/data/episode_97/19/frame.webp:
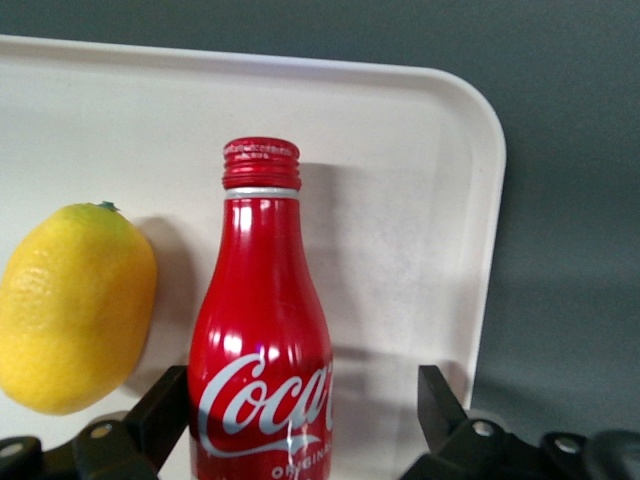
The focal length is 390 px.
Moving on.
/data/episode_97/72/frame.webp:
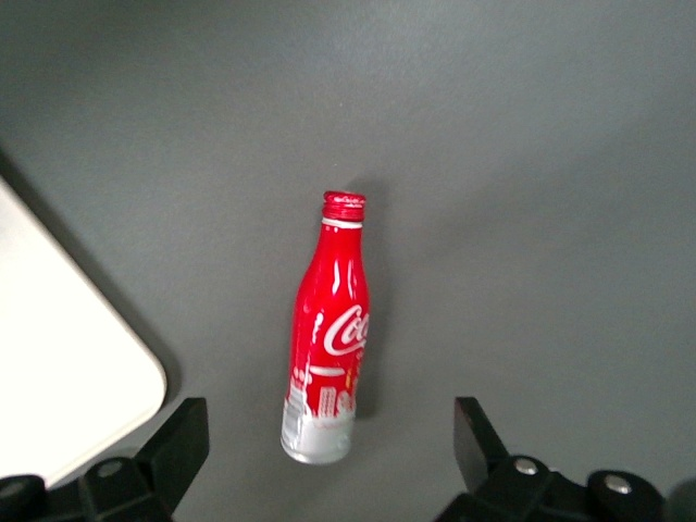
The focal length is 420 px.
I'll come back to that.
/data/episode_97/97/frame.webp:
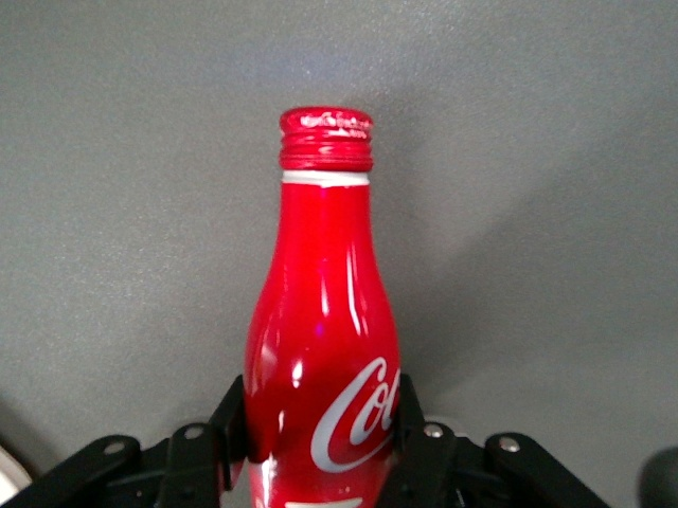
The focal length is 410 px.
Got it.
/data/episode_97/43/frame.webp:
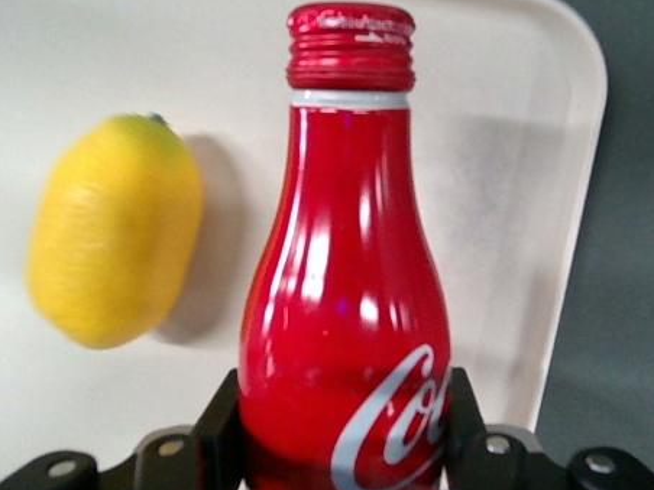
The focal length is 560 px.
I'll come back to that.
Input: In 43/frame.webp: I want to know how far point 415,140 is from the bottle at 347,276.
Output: Around 11.6 cm.
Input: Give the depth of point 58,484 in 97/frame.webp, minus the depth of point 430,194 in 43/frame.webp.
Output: -12.4 cm.
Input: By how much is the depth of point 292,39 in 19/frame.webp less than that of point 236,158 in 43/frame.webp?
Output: 4.8 cm.
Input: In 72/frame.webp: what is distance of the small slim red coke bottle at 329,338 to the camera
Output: Around 25.7 cm.
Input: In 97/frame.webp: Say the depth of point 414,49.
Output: Around 14.1 cm.
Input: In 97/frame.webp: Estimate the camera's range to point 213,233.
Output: Around 15.4 cm.
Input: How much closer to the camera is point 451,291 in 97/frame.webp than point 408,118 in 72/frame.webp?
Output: 13.0 cm.
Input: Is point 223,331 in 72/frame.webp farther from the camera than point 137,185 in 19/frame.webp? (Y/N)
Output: Y.
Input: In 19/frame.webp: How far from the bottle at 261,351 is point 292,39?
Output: Around 13.8 cm.
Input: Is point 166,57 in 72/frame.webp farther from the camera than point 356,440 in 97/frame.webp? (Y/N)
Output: Y.
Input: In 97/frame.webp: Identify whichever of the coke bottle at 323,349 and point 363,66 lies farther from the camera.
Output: Point 363,66.
